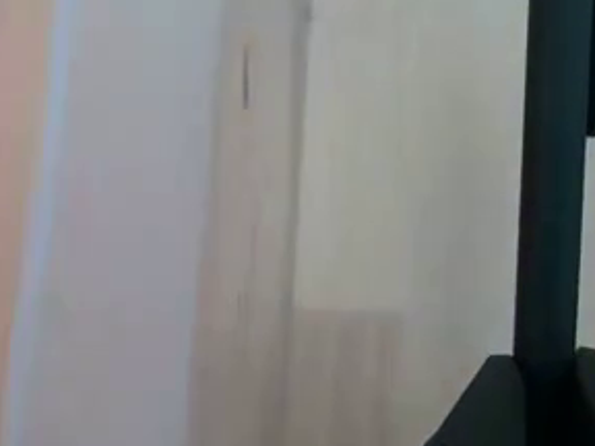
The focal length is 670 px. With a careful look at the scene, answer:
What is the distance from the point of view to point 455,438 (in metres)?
0.070

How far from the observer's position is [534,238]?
3.47 inches

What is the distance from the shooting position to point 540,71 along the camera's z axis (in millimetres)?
90

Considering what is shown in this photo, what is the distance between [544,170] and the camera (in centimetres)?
8.8

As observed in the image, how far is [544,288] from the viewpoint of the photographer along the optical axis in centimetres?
8.7

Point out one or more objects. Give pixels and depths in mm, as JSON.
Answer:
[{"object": "pen", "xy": [554, 141], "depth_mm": 88}]

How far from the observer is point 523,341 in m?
0.088

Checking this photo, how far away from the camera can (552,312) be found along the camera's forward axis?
0.086 metres
